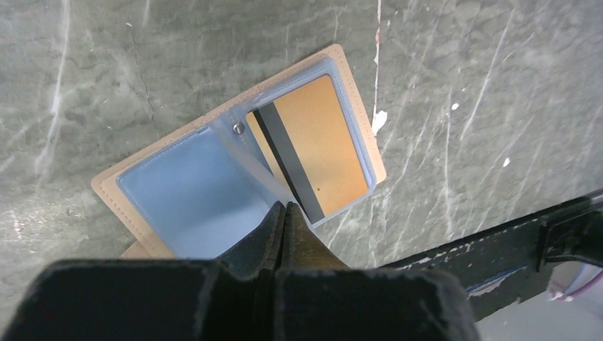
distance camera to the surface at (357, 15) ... 8in
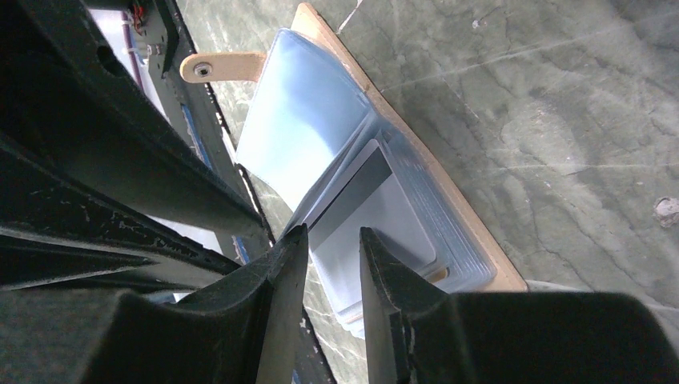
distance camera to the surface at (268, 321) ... 3in
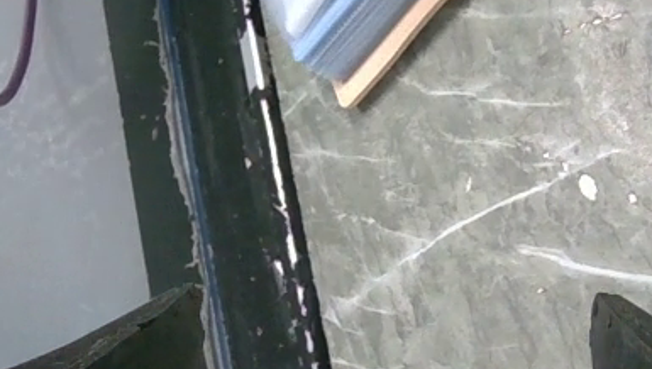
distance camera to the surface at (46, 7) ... 20in
